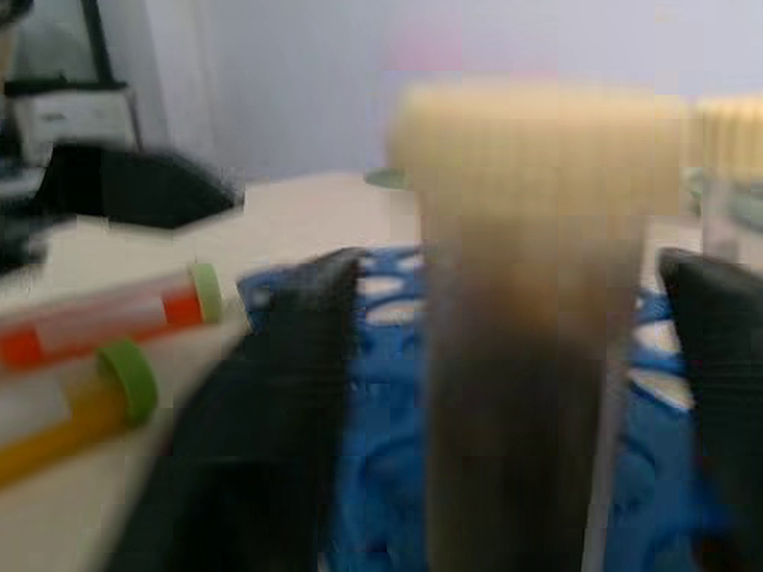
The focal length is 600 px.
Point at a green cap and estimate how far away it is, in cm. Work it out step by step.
Position in the image: (122, 359)
Endpoints: (114, 343), (148, 415)
Size in the image = √((148 - 114)² + (415 - 343)²) = 80 px
Physical size ≈ 3.1 cm
Depth = focal length · physical size / size in the image = 600 · 3.1 / 80 = 23.2 cm
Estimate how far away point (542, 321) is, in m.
0.075
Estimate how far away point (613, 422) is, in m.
0.083
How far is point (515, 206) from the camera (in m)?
0.070
